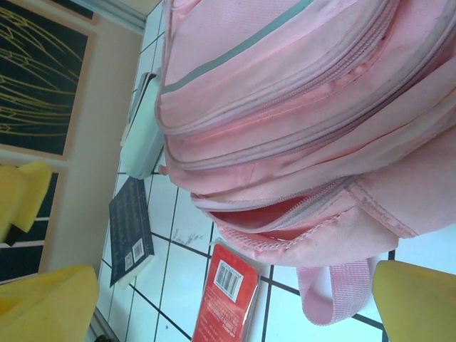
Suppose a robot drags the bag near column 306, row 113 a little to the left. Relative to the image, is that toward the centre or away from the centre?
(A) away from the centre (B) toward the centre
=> (B)
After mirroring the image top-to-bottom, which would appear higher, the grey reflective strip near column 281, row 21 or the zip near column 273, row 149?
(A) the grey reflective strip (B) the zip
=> (B)
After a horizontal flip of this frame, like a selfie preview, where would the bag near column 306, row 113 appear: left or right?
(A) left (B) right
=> (A)
